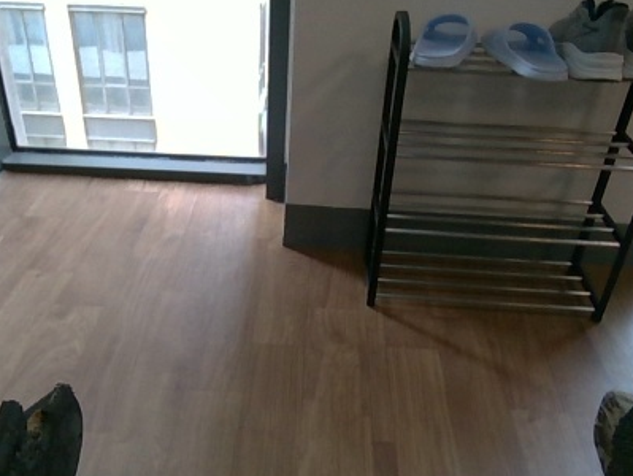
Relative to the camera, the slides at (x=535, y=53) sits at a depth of 1124mm.
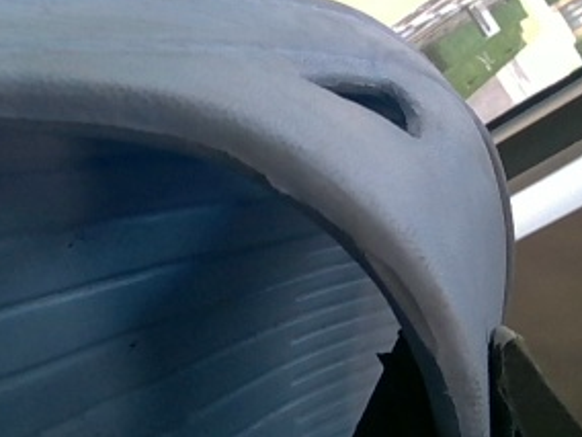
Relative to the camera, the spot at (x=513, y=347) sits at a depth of 90mm.
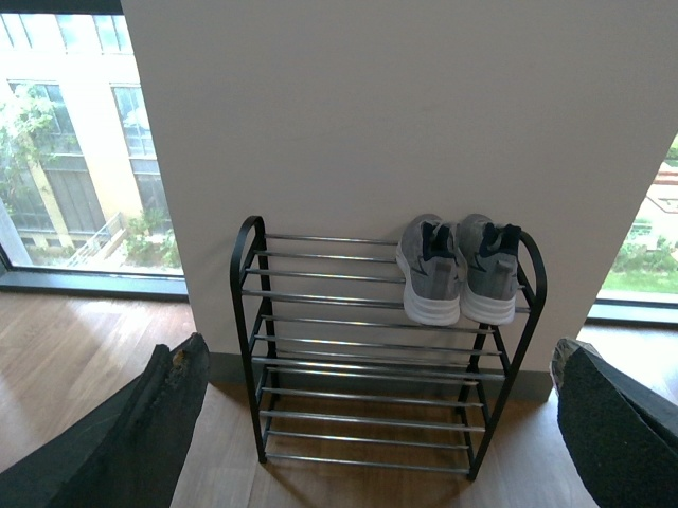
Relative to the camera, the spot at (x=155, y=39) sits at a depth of 632mm.
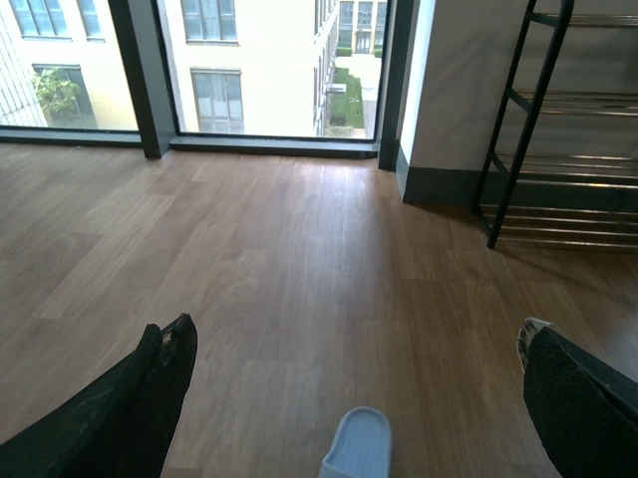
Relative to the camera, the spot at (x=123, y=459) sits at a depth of 69mm.
